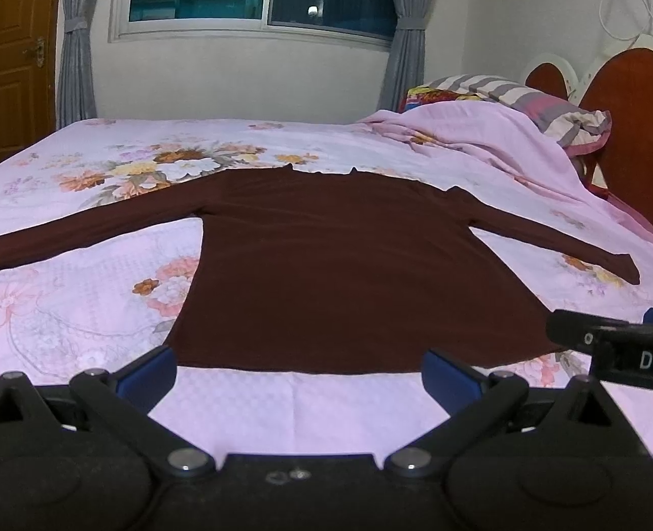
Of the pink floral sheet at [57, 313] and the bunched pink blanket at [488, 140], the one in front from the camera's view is the pink floral sheet.
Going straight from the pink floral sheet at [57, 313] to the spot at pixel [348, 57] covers 2030 millimetres.
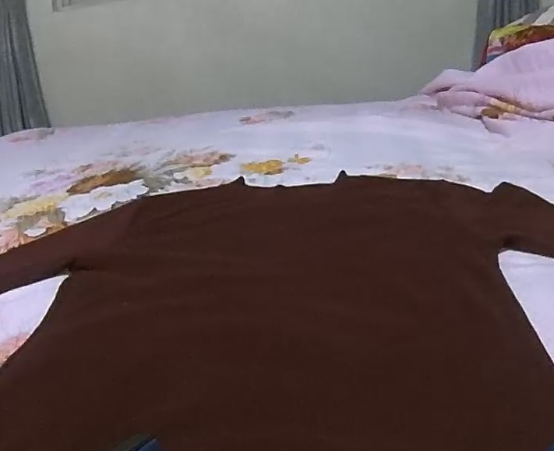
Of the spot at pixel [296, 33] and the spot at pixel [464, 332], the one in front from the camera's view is the spot at pixel [464, 332].
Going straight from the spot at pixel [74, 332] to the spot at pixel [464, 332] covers 298 millimetres.
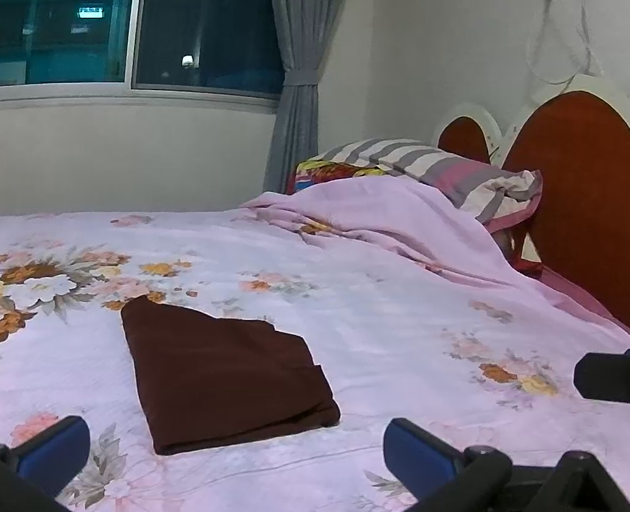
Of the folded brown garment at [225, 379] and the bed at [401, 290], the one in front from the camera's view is the folded brown garment.
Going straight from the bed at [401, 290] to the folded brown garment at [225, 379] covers 519 millimetres.
